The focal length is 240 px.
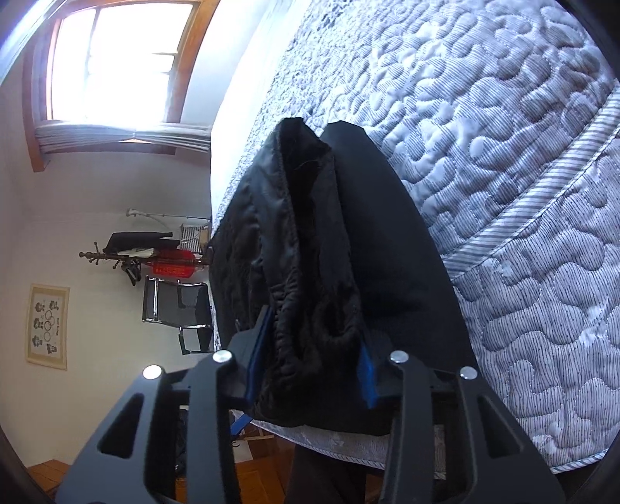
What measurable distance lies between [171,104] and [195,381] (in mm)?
2408

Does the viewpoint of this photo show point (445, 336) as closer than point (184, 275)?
Yes

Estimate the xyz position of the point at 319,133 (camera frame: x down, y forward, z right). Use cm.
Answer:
(-14.7, 26.1, 0.9)

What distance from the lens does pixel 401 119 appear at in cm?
15.2

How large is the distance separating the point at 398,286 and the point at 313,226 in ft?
0.18

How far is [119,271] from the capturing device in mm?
1917

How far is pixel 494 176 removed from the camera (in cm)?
10.3

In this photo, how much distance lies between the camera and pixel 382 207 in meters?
0.13

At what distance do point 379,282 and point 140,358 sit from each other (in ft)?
8.35

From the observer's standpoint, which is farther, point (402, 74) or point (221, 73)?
point (221, 73)

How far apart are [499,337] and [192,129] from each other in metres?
2.34

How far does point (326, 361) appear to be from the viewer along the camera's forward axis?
0.324 ft

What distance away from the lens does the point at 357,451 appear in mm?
179

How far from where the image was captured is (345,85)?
0.21 m

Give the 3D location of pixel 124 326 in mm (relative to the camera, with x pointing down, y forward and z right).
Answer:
(715, 1754, -1880)

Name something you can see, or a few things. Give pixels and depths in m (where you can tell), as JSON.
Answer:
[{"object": "chair", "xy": [174, 306], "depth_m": 1.817}, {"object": "coat rack", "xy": [116, 257], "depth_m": 1.770}, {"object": "pants", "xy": [310, 271], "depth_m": 0.117}, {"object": "window", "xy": [116, 58]}]

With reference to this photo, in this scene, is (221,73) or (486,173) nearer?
(486,173)

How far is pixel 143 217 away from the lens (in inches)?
91.09
